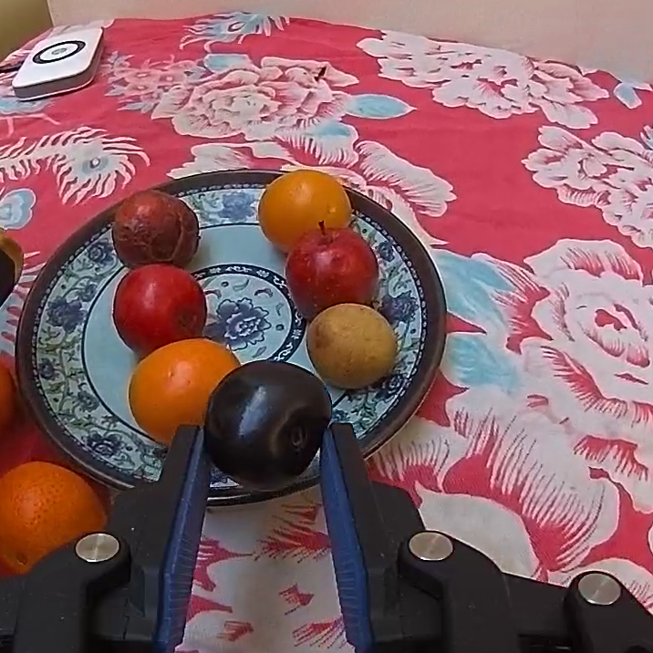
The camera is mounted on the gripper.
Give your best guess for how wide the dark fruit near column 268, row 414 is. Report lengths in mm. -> 25 millimeters
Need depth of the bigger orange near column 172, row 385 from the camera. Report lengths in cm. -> 15.0 centimeters
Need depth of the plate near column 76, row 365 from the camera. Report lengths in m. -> 0.188 meters
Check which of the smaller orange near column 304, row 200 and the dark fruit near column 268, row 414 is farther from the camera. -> The smaller orange
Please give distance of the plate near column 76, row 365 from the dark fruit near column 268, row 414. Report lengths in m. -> 0.103 meters
